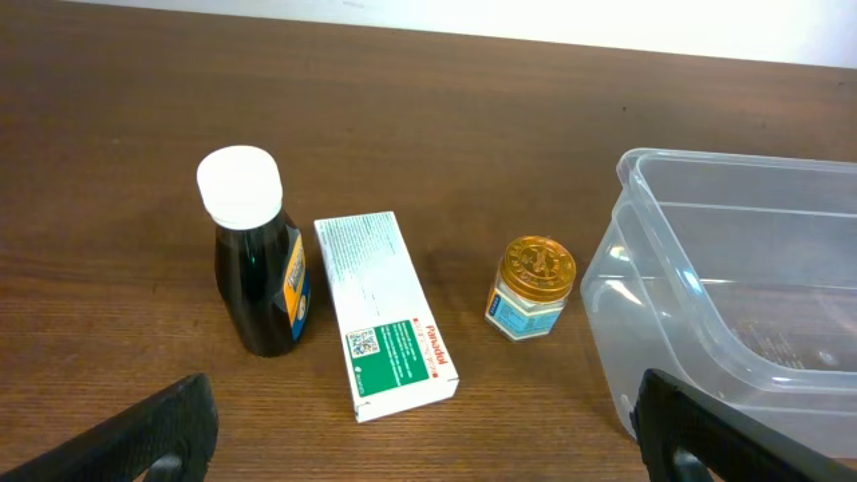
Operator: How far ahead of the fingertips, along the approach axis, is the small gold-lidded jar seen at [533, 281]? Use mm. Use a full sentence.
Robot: Projected onto the approach axis, the distance from the fingertips to the small gold-lidded jar seen at [533, 281] comes to 123 mm.
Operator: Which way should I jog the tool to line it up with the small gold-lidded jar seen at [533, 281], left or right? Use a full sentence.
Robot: Measured against the claw, the small gold-lidded jar seen at [533, 281] lies right.
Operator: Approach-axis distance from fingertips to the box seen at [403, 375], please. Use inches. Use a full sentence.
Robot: In the gripper's forward direction, the gap from the tips to the box seen at [403, 375] measures 3.4 in.
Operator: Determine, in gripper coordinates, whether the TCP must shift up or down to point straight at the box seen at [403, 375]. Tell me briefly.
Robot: It's down in the gripper's frame.
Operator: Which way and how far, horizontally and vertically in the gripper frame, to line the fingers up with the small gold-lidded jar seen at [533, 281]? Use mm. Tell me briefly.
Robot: You'd move 55 mm right and 46 mm down.
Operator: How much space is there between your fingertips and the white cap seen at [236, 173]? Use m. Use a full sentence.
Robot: The straight-line distance between the gripper tips and the white cap seen at [236, 173] is 0.122 m.
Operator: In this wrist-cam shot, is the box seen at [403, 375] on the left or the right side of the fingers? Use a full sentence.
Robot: To line up with the box seen at [403, 375], the gripper must shift left.
